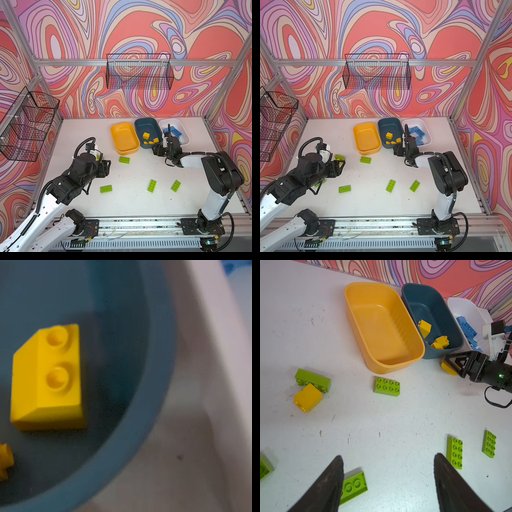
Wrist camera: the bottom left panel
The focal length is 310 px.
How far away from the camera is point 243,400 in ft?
0.248

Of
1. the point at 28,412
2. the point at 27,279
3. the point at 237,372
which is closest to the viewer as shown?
the point at 237,372

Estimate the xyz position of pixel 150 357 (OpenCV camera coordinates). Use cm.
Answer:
(0.4, -0.6, 7.9)

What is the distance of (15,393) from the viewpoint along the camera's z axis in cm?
12.7

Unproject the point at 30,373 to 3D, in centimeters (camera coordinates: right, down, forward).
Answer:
(-3.6, -0.5, 12.0)

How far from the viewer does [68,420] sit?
4.97 inches

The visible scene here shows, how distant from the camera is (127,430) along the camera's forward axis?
0.073 metres

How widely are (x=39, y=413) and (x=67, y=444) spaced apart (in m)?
0.024

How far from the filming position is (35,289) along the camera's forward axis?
0.166 m

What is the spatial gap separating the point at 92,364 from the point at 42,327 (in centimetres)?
3.4

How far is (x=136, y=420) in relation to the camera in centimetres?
7.4

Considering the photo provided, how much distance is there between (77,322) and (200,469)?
0.080 metres

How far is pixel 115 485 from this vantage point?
13.3 centimetres

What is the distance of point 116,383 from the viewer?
0.140 m

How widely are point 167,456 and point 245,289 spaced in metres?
0.075

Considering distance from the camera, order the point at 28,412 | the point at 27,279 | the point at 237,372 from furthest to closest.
1. the point at 27,279
2. the point at 28,412
3. the point at 237,372

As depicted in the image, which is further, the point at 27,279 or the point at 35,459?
the point at 27,279

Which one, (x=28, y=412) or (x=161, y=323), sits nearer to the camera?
(x=161, y=323)

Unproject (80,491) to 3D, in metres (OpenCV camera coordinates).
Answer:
(-0.009, 0.022, 0.068)

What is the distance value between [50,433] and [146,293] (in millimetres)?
75

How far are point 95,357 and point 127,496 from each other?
0.058 meters

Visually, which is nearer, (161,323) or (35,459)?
(161,323)

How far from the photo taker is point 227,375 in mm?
78
